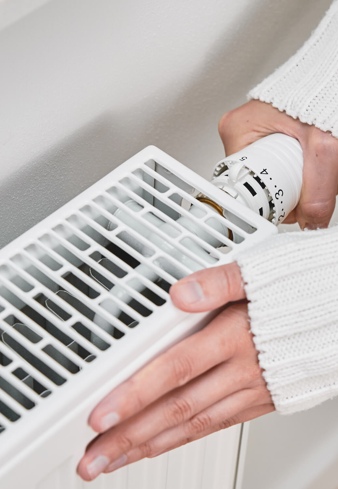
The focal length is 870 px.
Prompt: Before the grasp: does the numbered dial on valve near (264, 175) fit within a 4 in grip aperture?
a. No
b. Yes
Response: b

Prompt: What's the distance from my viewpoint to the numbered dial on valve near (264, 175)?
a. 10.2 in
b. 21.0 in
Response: b

